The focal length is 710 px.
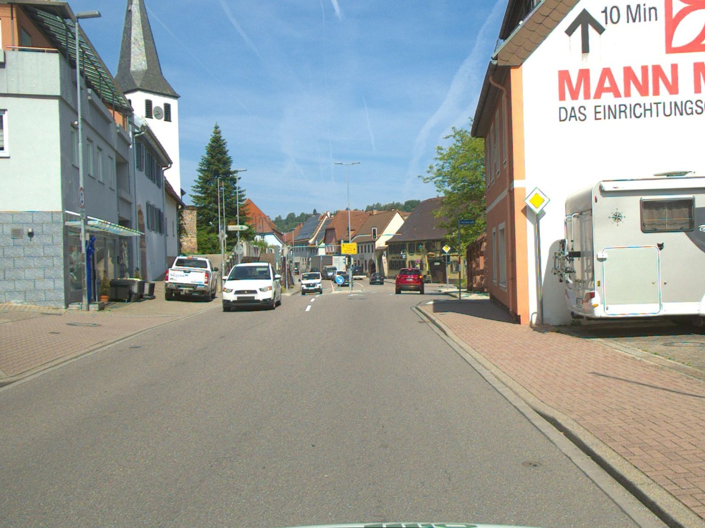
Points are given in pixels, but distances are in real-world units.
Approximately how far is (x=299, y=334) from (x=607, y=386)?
8.36m

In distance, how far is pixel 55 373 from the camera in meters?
11.1

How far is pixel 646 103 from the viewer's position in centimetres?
1482

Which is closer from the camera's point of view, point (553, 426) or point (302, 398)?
point (553, 426)

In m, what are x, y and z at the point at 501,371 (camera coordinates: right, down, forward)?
(2.08, 1.44, 9.89)

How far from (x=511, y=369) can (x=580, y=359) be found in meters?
1.10

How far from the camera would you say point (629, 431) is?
6015 mm

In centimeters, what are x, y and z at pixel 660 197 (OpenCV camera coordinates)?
(574, -118, 1301)

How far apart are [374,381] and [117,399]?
124 inches

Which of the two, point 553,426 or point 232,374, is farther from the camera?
point 232,374

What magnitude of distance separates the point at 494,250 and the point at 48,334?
13.5m

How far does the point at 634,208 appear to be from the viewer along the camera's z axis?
43.1ft

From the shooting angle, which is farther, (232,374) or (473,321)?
(473,321)

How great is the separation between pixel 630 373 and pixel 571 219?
5.09 metres

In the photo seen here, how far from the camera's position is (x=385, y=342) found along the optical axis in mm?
13817

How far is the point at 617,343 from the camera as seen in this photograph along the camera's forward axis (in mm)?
12082

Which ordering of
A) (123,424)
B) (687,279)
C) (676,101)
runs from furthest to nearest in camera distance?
(676,101) → (687,279) → (123,424)

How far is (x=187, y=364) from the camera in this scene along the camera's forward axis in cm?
1127

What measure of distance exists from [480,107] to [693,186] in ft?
26.5

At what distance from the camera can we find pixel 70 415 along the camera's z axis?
7.78 m

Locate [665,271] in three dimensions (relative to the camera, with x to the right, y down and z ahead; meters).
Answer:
(5.84, 0.13, 13.02)

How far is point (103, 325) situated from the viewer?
1798cm

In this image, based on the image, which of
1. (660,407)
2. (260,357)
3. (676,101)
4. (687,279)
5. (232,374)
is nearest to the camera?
(660,407)
